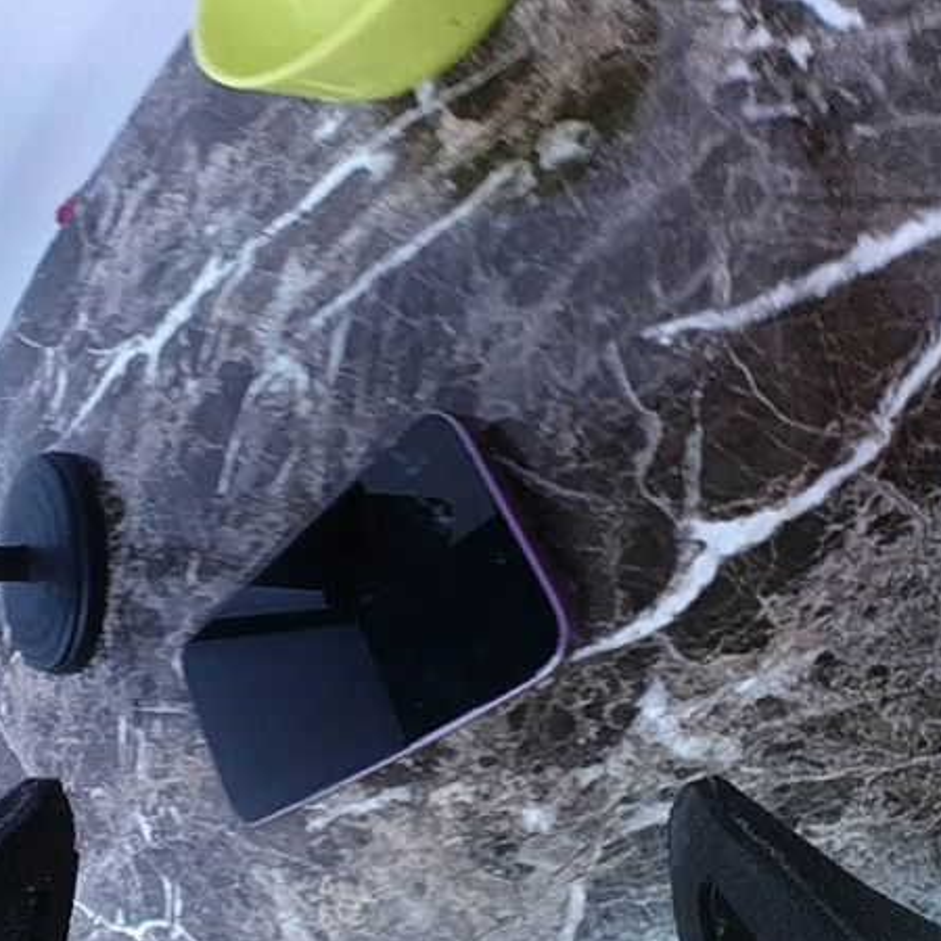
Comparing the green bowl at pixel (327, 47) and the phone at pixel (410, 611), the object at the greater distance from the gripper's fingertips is the green bowl.
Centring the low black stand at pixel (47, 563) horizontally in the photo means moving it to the right.
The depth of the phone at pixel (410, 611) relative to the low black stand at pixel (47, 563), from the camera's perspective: closer.
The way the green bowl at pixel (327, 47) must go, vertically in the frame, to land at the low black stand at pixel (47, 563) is down.
